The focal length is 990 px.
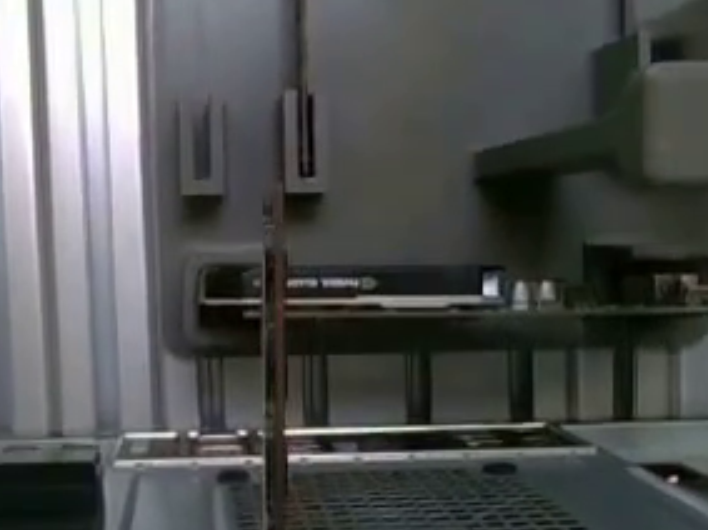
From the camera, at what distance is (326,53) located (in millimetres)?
364

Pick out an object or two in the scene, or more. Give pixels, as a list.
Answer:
- ram (273, 406)

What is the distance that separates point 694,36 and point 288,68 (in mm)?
134

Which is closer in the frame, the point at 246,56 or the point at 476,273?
the point at 476,273

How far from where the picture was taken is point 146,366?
359mm

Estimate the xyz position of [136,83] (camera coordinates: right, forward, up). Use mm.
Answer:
(-80, 356, 66)

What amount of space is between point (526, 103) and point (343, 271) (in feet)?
0.393

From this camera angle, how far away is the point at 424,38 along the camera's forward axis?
370 mm

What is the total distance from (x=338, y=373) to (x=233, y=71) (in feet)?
0.387

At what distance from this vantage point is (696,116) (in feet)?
0.798

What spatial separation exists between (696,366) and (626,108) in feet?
0.573

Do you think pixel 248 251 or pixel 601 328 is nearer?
pixel 248 251

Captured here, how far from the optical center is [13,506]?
0.217 meters

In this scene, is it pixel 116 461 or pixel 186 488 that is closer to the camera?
pixel 186 488

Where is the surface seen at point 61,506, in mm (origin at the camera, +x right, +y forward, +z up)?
(-67, 219, -56)

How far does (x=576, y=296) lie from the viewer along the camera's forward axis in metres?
0.312

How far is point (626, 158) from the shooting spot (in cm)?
25.4

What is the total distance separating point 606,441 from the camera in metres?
0.384
